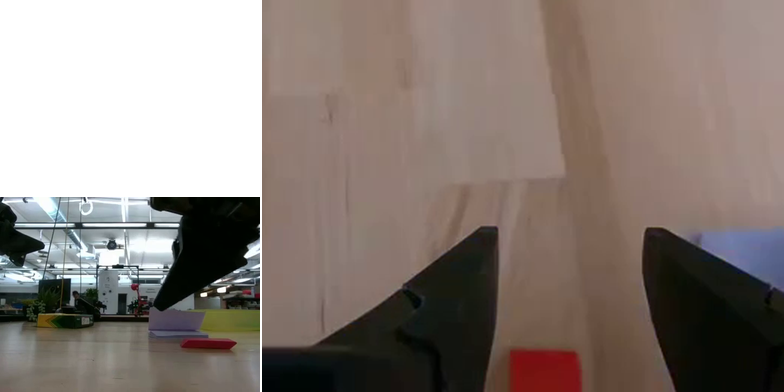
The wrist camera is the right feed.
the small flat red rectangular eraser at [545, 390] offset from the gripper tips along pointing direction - 0.7 cm
